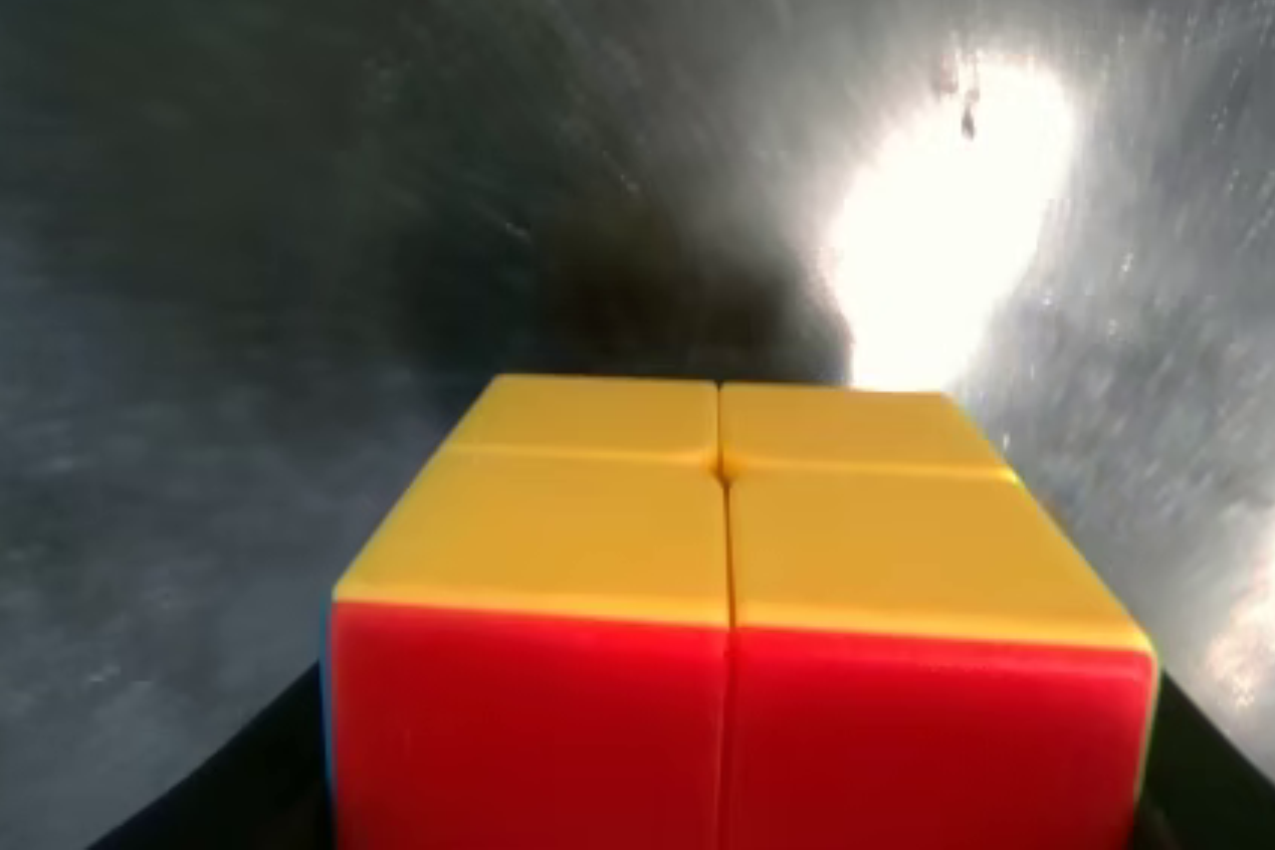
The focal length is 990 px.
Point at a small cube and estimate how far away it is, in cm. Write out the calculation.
Location: (941, 655)
Edges: (734, 659), (1155, 666)
Span in pixels = √((1155 - 734)² + (666 - 659)²) = 421 px
Actual span ≈ 2.7 cm
Depth = focal length · actual span / span in pixels = 990 · 2.7 / 421 = 6.3 cm
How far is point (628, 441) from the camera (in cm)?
9.7
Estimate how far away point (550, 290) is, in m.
0.138
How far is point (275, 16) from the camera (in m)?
0.128
